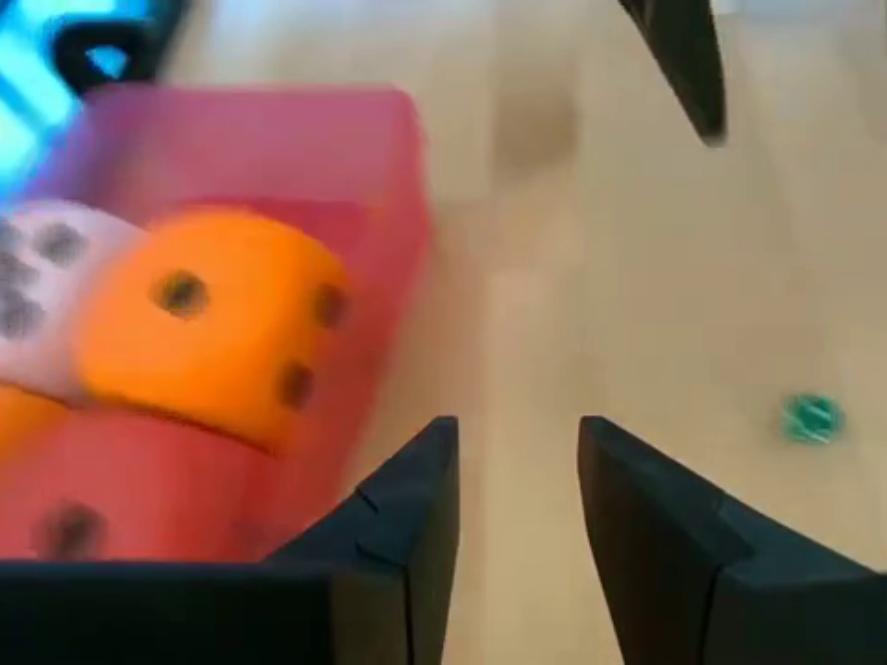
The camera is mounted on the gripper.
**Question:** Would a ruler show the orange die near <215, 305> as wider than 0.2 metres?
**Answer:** No

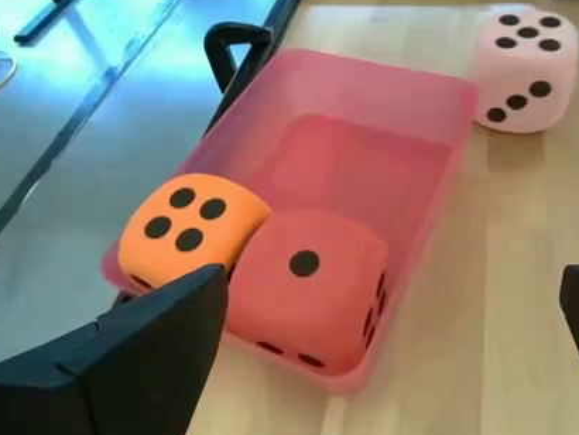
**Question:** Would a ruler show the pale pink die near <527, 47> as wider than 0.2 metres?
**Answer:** No

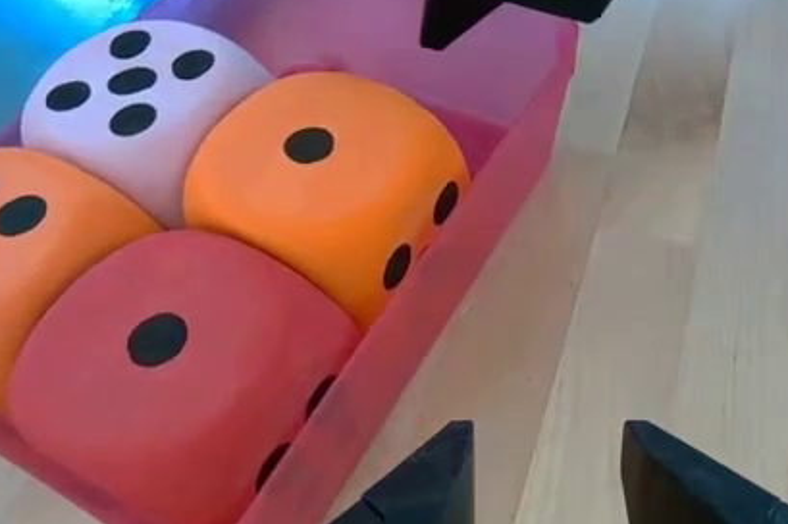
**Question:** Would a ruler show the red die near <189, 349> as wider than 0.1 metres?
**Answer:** No

